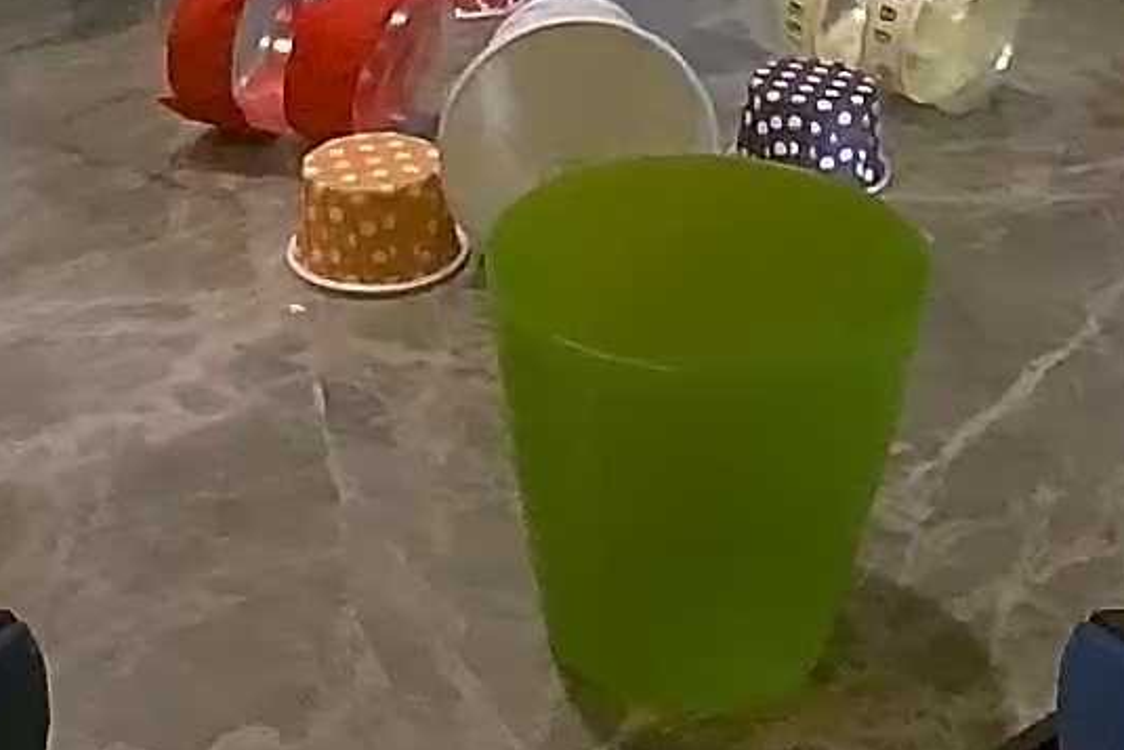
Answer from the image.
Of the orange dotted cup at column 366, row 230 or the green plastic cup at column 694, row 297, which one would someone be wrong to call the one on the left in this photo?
The green plastic cup

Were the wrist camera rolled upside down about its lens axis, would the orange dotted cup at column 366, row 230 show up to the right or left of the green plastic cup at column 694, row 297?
Right

